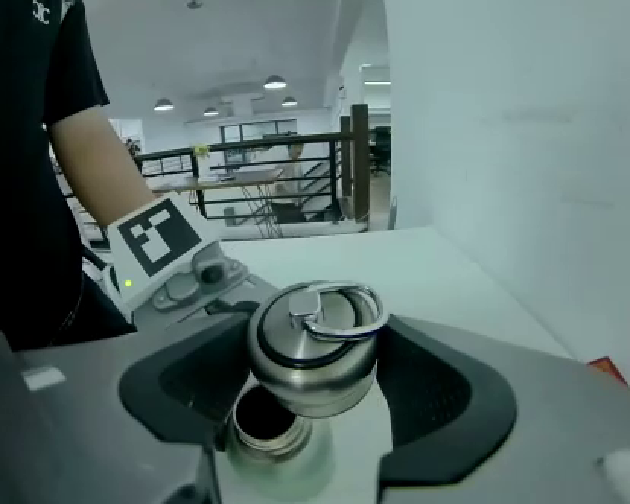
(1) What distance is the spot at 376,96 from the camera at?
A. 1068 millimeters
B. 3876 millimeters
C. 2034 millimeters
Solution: B
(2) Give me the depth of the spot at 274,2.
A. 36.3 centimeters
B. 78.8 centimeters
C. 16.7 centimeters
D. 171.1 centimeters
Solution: D
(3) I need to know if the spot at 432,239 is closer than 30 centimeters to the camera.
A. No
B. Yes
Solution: A
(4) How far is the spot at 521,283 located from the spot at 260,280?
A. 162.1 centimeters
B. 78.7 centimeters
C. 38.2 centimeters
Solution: C
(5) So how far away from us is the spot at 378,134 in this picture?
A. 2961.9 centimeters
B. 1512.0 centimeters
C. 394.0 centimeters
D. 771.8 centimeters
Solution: C
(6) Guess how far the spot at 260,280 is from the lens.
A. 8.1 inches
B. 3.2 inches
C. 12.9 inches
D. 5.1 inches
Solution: A
